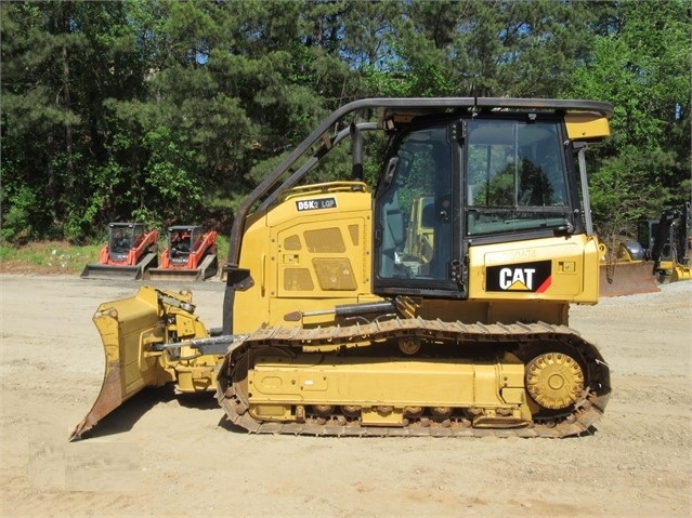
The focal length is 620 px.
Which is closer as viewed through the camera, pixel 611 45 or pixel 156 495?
pixel 156 495

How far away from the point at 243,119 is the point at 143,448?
16.5m

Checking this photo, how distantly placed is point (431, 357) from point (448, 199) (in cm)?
130

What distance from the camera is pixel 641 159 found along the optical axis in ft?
74.9

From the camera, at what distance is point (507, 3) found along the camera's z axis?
21.0 meters

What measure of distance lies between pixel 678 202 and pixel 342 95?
1360cm

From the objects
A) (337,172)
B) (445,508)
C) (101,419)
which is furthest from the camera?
(337,172)

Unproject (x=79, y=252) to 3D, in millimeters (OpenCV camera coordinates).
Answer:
(-9371, -229, 21641)

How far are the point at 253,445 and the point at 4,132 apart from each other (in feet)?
79.7

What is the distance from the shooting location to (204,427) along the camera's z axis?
5.20 metres

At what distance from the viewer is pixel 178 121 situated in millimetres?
20422

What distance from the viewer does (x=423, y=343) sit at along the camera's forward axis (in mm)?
5172

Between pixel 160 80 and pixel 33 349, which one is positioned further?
pixel 160 80

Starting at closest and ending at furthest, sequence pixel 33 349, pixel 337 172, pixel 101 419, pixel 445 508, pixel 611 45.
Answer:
pixel 445 508 < pixel 101 419 < pixel 33 349 < pixel 337 172 < pixel 611 45

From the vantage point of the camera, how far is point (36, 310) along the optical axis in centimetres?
1109

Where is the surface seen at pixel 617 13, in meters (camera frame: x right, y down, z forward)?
(13.74, -12.43, 31.11)

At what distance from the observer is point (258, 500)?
12.7 ft

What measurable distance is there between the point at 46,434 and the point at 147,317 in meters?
1.23

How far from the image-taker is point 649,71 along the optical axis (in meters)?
24.9

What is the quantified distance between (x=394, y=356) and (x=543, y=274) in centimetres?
136

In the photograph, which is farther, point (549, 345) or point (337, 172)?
point (337, 172)

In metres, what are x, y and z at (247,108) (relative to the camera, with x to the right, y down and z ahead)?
(-3.38, -5.17, 21.12)

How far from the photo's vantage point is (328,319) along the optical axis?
539cm
